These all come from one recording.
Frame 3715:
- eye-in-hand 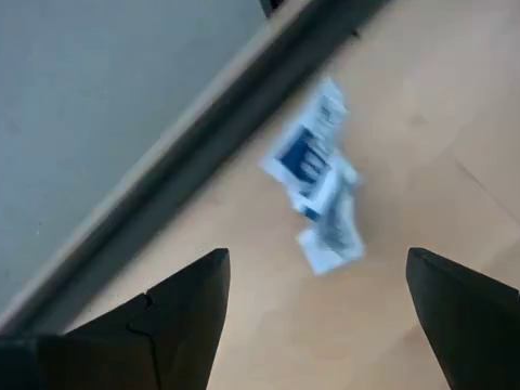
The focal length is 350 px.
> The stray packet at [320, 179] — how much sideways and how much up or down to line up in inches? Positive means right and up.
(+0.2, +0.5)
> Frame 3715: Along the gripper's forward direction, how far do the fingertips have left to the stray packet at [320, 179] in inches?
1.6
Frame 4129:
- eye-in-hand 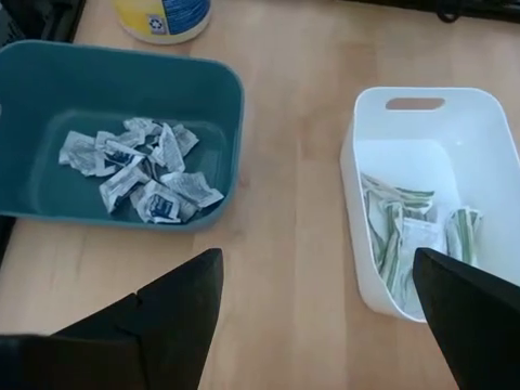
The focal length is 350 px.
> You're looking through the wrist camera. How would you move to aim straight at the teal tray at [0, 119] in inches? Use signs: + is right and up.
(-9.3, +0.8)
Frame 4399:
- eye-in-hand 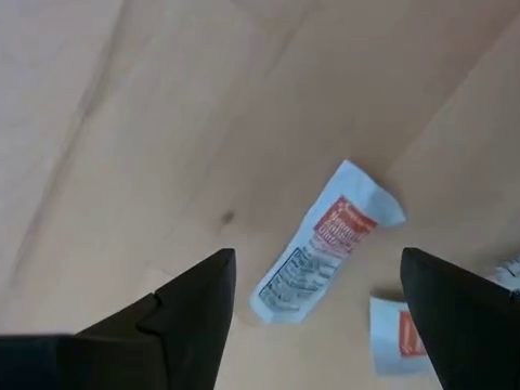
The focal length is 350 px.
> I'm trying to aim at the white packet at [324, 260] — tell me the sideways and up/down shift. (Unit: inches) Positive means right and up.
(+0.2, -0.4)
